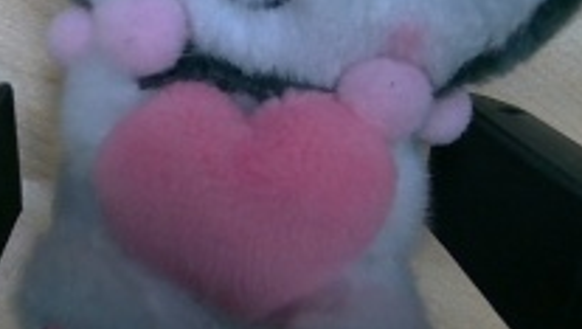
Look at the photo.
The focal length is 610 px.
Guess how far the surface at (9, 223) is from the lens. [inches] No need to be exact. 3 in
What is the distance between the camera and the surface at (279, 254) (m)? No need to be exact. 0.06 m
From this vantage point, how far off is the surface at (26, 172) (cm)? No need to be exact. 11 cm
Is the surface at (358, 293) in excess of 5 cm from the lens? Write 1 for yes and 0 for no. 1
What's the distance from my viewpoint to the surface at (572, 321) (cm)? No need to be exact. 7 cm
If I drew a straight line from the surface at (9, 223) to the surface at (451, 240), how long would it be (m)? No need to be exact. 0.06 m
